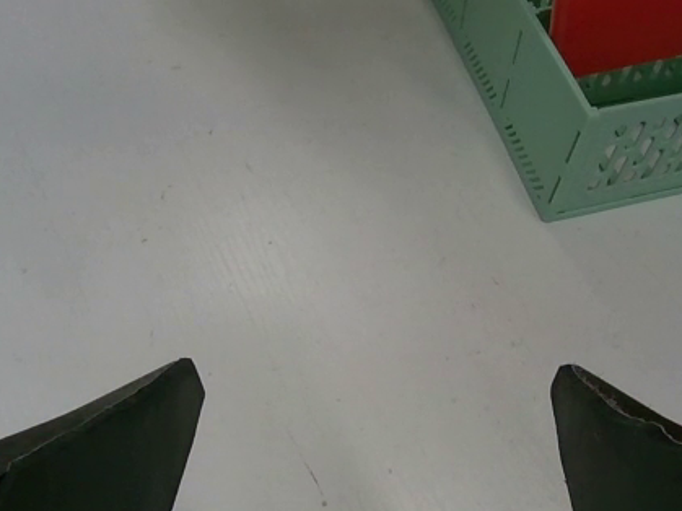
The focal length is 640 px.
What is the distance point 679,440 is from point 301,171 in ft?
1.10

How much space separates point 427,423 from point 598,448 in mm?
209

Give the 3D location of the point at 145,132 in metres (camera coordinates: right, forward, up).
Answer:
(-0.124, 0.428, 0.078)

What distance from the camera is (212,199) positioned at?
1.303ft

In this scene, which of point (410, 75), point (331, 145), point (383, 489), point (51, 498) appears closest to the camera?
point (51, 498)

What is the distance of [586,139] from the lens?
32.4 cm

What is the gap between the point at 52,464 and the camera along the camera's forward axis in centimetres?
9.1

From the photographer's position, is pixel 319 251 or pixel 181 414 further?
pixel 319 251

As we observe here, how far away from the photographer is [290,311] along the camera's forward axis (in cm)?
35.3

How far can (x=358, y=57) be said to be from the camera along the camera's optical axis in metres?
0.47

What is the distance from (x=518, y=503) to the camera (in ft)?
0.95

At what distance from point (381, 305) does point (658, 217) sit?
187 millimetres

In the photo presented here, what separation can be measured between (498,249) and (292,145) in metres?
0.15

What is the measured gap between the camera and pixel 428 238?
0.38m

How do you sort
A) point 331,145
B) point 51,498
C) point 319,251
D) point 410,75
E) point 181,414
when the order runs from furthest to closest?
point 410,75, point 331,145, point 319,251, point 181,414, point 51,498

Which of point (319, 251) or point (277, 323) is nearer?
point (277, 323)

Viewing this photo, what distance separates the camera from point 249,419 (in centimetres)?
31.9

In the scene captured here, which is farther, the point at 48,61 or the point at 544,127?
the point at 48,61

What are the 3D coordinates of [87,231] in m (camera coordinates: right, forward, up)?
(-0.146, 0.385, 0.013)

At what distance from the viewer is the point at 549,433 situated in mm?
310

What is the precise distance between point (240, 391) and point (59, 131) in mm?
220

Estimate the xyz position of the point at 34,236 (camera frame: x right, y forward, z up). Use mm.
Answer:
(-174, 384, 10)

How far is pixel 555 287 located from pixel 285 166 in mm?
182
